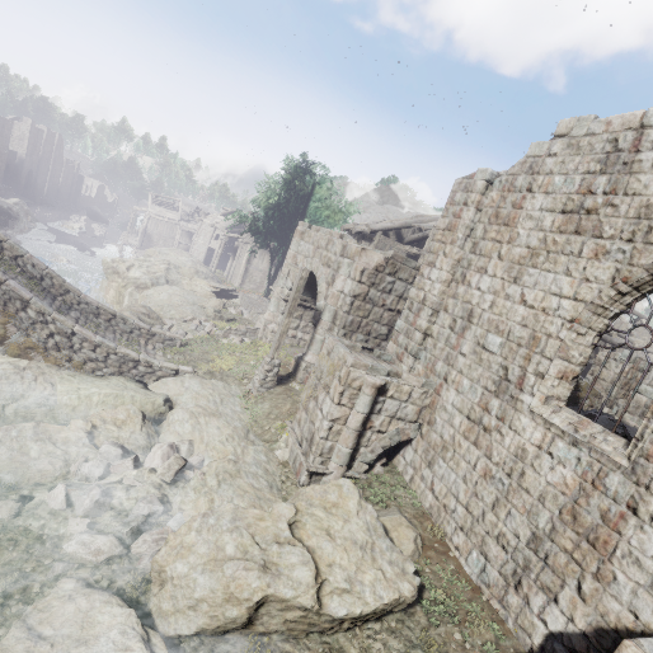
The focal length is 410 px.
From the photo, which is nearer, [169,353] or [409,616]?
[409,616]

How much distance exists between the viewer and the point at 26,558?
743 centimetres

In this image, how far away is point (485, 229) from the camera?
422 inches

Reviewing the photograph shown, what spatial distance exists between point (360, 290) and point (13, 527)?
11925 mm

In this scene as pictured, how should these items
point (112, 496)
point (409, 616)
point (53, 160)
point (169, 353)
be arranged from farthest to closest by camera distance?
point (53, 160)
point (169, 353)
point (112, 496)
point (409, 616)

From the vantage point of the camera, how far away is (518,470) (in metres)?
7.94

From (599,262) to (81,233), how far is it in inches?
2688

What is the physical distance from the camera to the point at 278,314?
20.9m

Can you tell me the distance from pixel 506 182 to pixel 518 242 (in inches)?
75.0

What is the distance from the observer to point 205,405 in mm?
13387

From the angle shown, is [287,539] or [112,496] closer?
[287,539]

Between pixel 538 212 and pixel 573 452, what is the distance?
538 cm

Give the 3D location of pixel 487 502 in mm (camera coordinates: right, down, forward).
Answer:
(3420, 3756, 8316)

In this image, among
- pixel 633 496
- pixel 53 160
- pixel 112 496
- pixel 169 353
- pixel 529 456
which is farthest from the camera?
pixel 53 160

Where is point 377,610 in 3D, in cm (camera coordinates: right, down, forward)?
(82, 452, 615)

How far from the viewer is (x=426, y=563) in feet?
27.2

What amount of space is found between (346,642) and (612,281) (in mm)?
7998

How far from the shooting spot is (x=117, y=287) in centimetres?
2866

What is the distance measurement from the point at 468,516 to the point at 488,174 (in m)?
8.47

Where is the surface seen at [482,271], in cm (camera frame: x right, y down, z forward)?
(400, -138, 1044)

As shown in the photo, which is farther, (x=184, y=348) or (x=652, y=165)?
(x=184, y=348)

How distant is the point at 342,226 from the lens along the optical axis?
107ft

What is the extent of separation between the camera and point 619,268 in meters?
7.40
